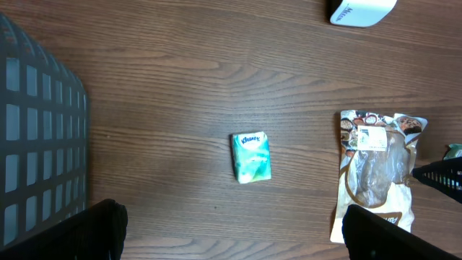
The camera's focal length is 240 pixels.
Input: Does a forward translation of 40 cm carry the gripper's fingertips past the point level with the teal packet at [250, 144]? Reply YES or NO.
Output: YES
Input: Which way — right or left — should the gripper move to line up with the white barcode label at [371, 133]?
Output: Right
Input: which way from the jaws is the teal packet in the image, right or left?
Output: Right
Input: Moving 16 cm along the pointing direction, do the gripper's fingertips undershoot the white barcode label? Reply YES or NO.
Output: YES
